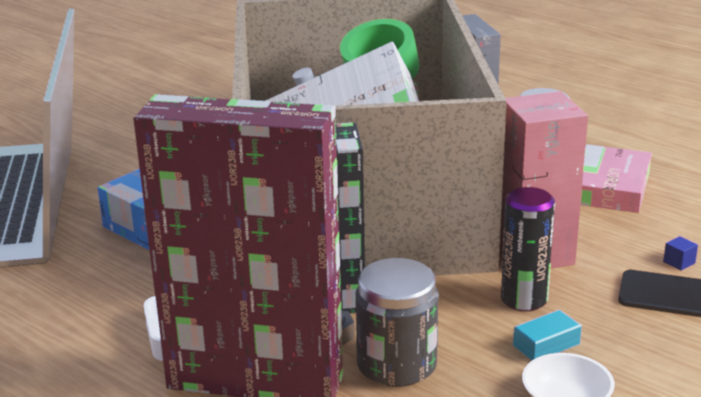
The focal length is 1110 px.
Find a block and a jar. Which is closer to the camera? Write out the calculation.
Block: pixel (680, 253), depth ≈ 130.0 cm
Jar: pixel (397, 322), depth ≈ 108.0 cm
Depths: 108.0 < 130.0
Closer: jar
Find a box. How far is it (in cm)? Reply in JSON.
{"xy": [614, 178], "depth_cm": 145.8}
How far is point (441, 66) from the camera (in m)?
1.61
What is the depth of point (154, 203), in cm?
102.6
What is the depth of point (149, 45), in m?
2.04
